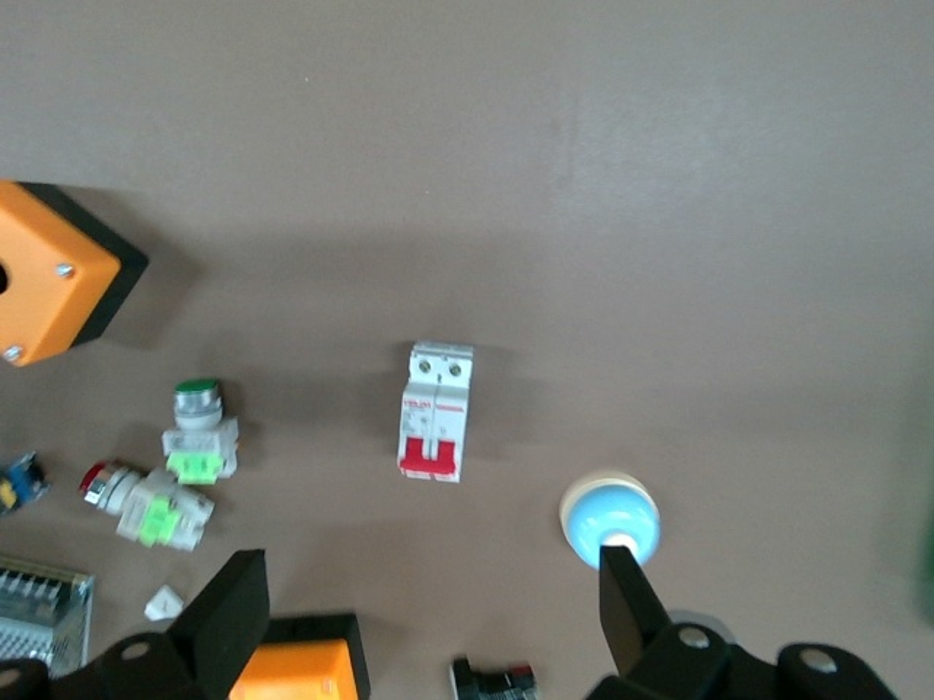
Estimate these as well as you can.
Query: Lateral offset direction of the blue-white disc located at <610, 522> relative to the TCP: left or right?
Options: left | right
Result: right
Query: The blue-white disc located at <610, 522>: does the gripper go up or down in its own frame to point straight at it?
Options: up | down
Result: down
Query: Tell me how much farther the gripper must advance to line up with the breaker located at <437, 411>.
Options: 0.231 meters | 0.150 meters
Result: 0.150 meters
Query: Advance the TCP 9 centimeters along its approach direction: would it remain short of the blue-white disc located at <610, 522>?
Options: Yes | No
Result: Yes
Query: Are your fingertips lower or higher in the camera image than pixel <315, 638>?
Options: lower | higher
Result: higher
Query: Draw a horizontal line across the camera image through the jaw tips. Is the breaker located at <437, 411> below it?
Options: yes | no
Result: no
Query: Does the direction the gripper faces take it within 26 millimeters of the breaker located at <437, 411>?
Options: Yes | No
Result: Yes
